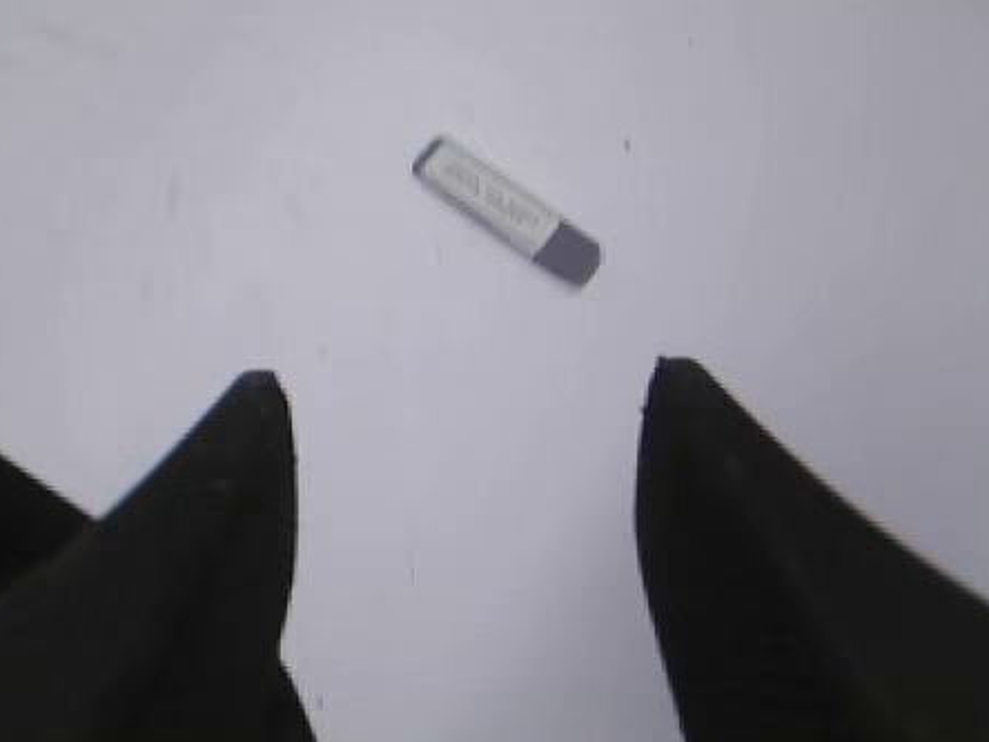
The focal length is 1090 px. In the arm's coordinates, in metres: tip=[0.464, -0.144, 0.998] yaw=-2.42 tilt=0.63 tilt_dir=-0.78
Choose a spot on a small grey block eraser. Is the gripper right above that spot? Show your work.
Small grey block eraser: at (508, 208)
Spot straight below the gripper: (494, 452)
Error right in the image ≈ 0.006 m
Error up in the image ≈ 0.072 m
Image right, in the arm's axes = (cos(yaw), sin(yaw)) = (cos(-2.42), sin(-2.42)) = (-0.751, -0.661)
Image up, in the arm's axes = (-sin(yaw), cos(yaw)) = (0.661, -0.751)
Move = error right * image right + error up * image up = 0.006 * (-0.751, -0.661) + 0.072 * (0.661, -0.751) = (0.043, -0.058) m
Target = tip + move = (0.464, -0.144) + (0.043, -0.058) = (0.507, -0.202) m
Distance to move = sqrt(0.043^2 + (-0.058)^2) = 0.072 m
Lined up (within 0.02 m)? 0.072 >= 0.02, so no
